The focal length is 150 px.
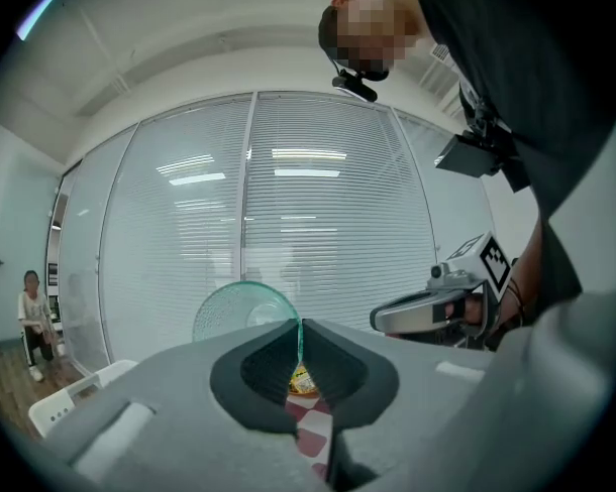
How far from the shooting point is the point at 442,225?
0.806m

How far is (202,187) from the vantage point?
68.1cm

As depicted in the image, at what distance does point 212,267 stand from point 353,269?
2.192ft

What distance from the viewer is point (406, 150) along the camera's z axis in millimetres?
874

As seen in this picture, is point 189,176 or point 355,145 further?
point 355,145

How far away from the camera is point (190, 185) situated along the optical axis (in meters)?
0.674

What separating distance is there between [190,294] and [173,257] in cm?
21.1

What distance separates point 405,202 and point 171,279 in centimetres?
134.3

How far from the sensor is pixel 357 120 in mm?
878

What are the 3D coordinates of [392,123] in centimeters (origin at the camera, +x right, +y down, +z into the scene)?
(66.7, -96.3, 91.6)

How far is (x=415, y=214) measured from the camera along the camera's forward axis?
2.595 feet

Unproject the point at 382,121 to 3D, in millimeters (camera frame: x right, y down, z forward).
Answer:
(573, -954, 906)

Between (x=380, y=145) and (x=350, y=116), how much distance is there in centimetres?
31.7

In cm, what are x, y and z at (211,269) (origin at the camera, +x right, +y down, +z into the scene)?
(-44.8, 11.1, 63.2)

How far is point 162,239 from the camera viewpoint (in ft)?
2.009

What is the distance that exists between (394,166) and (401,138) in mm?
336

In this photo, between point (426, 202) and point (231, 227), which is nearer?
point (231, 227)

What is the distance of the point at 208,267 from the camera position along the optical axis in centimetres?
63.1

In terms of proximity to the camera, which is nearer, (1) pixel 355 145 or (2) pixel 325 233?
(2) pixel 325 233

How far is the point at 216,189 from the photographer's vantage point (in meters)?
0.689

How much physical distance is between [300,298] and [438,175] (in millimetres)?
1282
